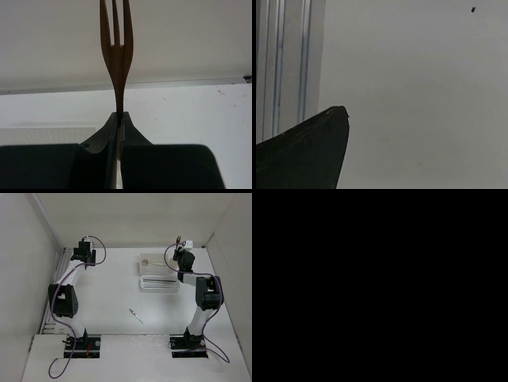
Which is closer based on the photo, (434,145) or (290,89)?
(434,145)

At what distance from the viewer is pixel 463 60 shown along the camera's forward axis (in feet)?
0.954

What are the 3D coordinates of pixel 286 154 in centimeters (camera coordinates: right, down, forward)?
(-2.4, 1.5, 10.3)

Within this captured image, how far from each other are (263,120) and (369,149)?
0.144m

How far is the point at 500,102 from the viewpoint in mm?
281

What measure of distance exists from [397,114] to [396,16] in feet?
0.265

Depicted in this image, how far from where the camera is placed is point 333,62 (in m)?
0.347

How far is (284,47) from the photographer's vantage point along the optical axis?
15.34 inches

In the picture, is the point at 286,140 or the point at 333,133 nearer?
the point at 286,140

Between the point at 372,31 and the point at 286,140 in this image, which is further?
the point at 372,31

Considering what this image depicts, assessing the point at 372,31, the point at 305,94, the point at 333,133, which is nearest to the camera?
the point at 333,133

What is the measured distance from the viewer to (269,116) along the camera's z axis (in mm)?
411

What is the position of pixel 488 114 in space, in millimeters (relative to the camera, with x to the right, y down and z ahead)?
(82, 16, 287)

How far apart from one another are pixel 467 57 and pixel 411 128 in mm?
76

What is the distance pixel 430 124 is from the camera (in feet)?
1.019

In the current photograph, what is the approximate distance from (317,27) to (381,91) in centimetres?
9.0

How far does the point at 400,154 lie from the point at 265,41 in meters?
0.190

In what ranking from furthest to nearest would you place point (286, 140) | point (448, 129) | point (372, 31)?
point (372, 31), point (448, 129), point (286, 140)

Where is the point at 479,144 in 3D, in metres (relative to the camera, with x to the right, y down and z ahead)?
(0.077, 0.039, 0.293)

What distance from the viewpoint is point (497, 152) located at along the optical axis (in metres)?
0.287

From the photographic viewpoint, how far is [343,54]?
34.1cm

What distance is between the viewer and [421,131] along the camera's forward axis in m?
0.315
